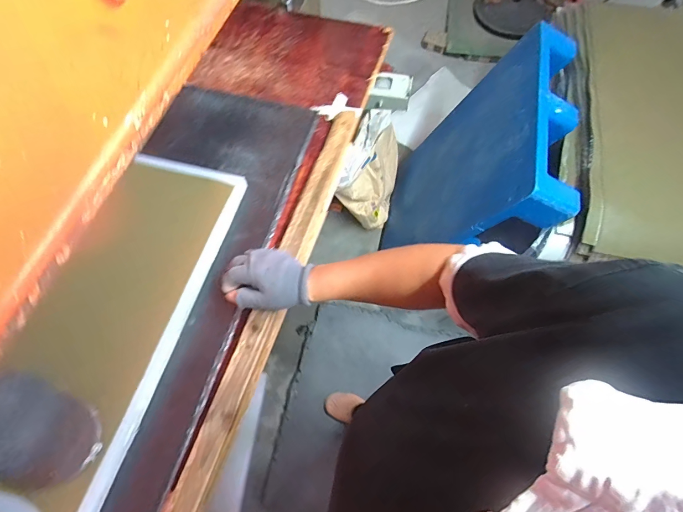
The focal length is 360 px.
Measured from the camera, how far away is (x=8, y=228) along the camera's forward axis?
35.5cm

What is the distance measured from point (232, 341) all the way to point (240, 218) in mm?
196

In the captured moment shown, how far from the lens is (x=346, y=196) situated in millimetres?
1360

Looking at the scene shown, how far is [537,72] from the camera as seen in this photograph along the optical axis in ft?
3.065

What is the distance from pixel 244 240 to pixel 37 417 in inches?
12.96

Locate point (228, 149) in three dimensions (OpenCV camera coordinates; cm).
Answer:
(-19.7, -18.8, 63.9)

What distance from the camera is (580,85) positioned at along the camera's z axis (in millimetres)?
952

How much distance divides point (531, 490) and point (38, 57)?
1.697ft

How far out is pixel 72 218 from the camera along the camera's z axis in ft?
1.338

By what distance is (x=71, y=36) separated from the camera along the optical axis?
373 millimetres

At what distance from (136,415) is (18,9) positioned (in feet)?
1.456

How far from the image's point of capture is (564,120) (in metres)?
0.899

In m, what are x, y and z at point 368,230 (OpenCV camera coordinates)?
(0.119, -0.110, 1.589)

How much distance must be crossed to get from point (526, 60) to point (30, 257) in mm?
1179

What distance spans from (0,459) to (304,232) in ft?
1.436

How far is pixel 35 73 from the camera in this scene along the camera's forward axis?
34.8 centimetres

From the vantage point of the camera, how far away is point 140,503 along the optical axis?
0.443 m

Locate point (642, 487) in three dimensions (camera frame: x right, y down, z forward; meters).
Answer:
(0.125, 0.096, 0.151)

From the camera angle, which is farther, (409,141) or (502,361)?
(409,141)

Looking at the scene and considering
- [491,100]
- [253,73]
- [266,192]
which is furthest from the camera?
[491,100]

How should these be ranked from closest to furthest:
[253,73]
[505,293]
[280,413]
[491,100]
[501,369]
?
[501,369] < [505,293] < [253,73] < [491,100] < [280,413]

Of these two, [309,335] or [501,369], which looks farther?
[309,335]

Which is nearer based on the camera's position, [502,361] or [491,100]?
[502,361]
